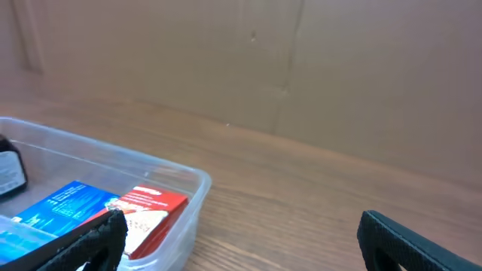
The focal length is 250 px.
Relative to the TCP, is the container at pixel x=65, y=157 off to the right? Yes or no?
No.
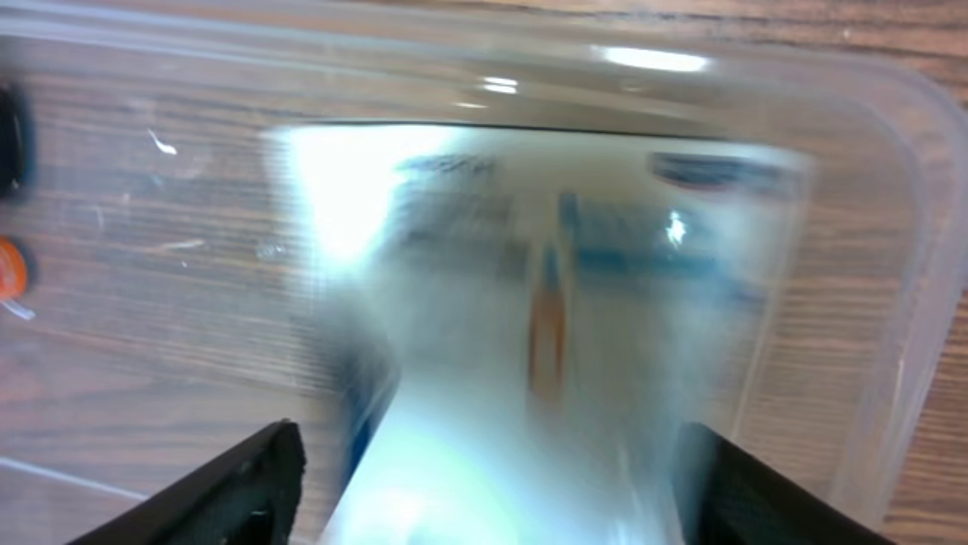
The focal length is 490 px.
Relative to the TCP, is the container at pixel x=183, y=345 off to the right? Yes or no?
No.
